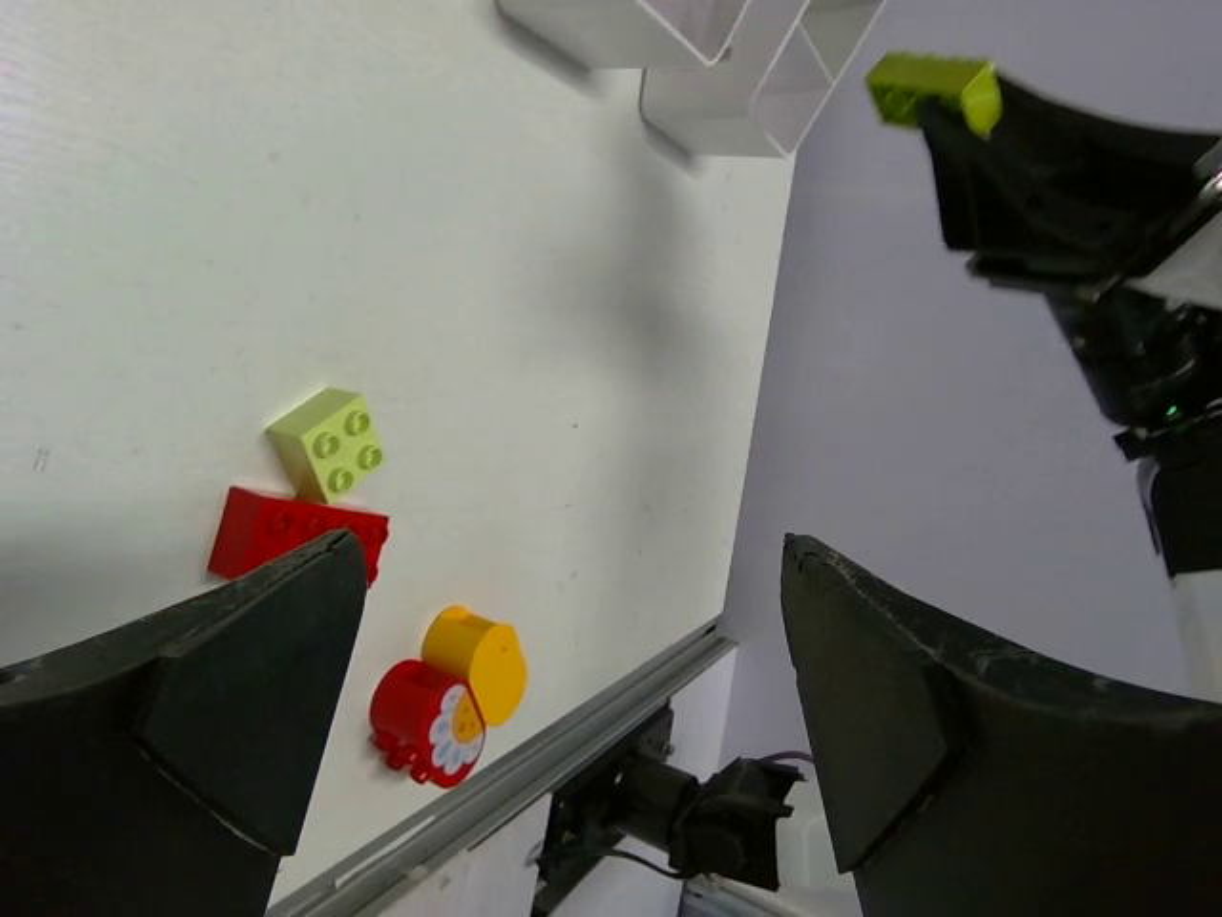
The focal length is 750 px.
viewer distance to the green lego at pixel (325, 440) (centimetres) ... 27.1
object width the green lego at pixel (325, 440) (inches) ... 1.4
